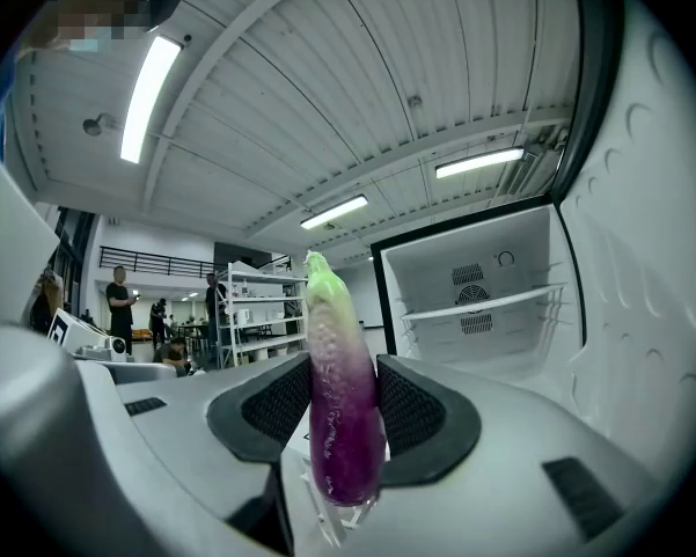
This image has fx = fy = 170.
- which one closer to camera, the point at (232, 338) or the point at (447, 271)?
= point at (447, 271)
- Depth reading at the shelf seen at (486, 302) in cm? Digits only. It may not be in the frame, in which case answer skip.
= 32
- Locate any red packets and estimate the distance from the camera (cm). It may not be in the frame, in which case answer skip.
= skip
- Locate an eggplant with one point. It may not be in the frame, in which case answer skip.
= (338, 322)
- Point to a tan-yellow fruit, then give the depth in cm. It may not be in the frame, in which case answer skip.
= skip
